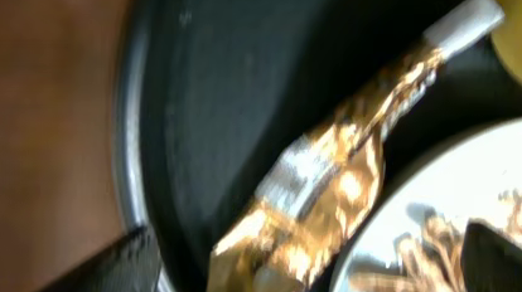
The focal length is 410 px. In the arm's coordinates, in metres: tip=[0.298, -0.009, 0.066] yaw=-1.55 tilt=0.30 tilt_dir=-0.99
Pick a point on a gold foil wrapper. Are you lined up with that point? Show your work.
Gold foil wrapper: pixel (344, 181)
Where the gripper would land: (264, 132)
Gap right in the image ≈ 0.026 m
Gap up in the image ≈ -0.012 m
Image right, in the arm's axes = (cos(yaw), sin(yaw)) = (cos(-1.55), sin(-1.55)) = (0.021, -1.000)
Image up, in the arm's axes = (-sin(yaw), cos(yaw)) = (1.000, 0.021)
Move = gap right × image right + gap up × image up = 0.026 × (0.021, -1.000) + (-0.012) × (1.000, 0.021) = (-0.011, -0.026) m
Target = tip + move = (0.298, -0.009) + (-0.011, -0.026) = (0.287, -0.035) m
Length of the move = √((-0.011)² + (-0.026)²) = 0.028 m
Lined up (within 0.02 m)? 0.028 ≥ 0.02, so no
